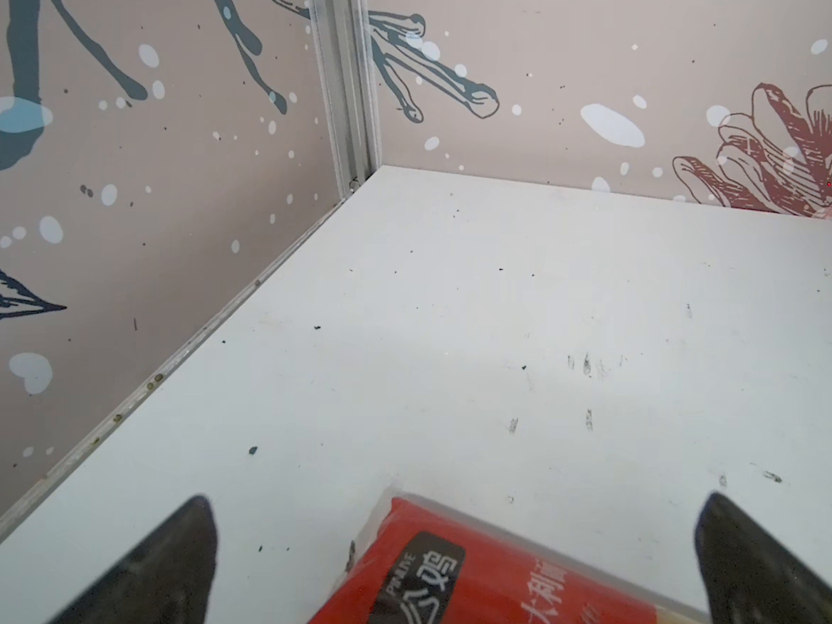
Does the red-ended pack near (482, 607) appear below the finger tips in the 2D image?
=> Yes
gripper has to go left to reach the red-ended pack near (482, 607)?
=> No
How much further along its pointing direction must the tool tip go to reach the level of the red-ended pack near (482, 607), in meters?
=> 0.030 meters
